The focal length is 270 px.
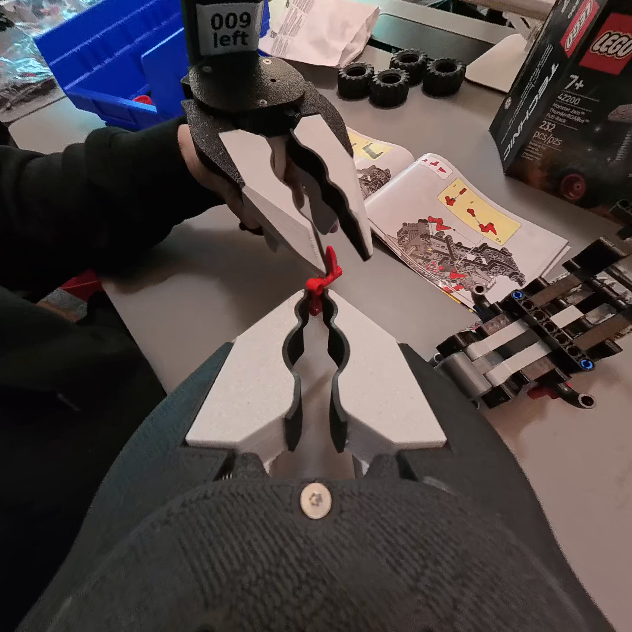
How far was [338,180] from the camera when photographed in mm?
156

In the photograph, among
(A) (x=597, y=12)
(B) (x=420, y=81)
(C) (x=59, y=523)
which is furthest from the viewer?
(B) (x=420, y=81)

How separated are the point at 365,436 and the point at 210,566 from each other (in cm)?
4.0

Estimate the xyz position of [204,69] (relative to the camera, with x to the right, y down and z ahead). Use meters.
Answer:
(-0.069, -0.153, 0.165)

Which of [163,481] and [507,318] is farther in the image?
[507,318]

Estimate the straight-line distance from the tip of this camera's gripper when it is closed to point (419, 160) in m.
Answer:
0.258

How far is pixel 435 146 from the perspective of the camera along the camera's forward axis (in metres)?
0.346

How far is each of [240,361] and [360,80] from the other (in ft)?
1.565

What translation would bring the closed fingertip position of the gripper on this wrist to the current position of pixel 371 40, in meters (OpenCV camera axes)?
(0.104, -0.496, 0.339)

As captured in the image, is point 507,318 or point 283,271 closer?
point 507,318

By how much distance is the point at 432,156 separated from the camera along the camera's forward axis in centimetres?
30.4

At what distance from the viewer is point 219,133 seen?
0.501 feet

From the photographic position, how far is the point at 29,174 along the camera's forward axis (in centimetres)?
22.5

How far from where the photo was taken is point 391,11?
0.528 m

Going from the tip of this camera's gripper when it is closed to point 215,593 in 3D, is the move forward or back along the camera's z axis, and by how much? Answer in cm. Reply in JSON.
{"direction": "back", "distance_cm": 11.3}

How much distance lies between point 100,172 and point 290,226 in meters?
0.200

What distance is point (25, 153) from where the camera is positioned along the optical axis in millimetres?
234

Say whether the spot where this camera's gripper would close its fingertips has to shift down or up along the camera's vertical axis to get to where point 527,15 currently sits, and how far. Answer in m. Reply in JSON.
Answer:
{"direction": "up", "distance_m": 0.319}

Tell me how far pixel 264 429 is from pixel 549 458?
231 millimetres

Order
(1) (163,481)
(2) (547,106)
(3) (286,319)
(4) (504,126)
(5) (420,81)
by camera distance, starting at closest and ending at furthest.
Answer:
(1) (163,481), (3) (286,319), (2) (547,106), (4) (504,126), (5) (420,81)

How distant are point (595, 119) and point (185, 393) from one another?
0.375 metres

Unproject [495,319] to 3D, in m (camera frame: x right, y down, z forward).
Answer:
(0.113, 0.002, 0.167)

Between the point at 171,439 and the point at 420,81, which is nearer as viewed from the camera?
the point at 171,439

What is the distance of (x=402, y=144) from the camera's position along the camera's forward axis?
0.354m

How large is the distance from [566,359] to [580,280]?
55 mm

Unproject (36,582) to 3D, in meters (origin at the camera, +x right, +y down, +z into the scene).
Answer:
(-0.127, 0.121, 0.120)

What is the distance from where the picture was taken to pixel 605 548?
167mm
